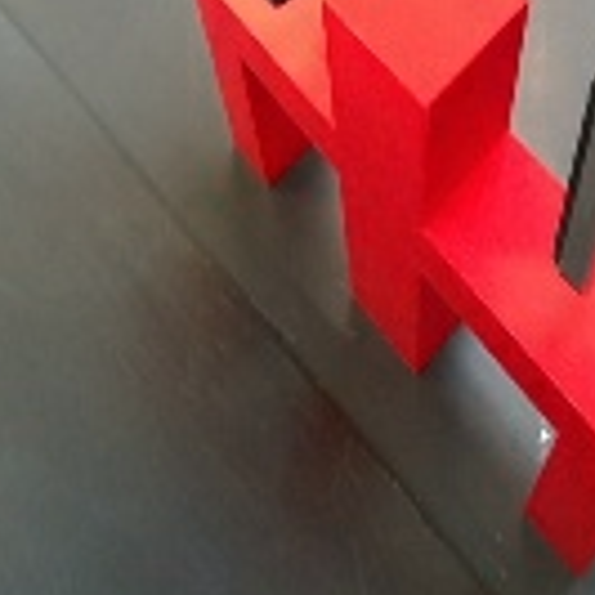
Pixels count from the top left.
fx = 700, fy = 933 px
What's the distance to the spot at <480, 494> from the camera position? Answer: Roughly 0.20 meters from the viewpoint.
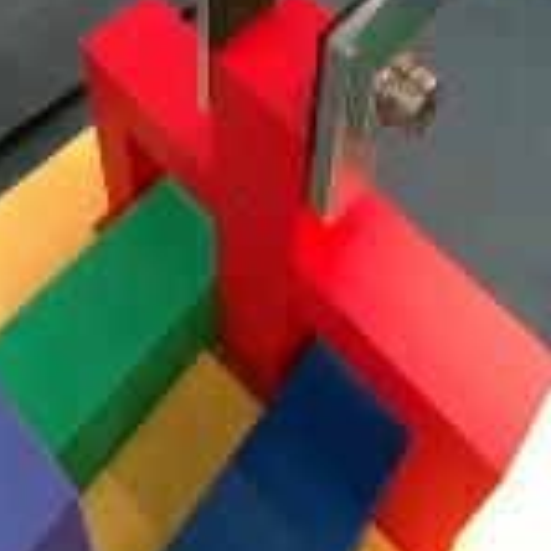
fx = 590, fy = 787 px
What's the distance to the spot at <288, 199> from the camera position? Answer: Roughly 0.14 meters from the viewpoint.
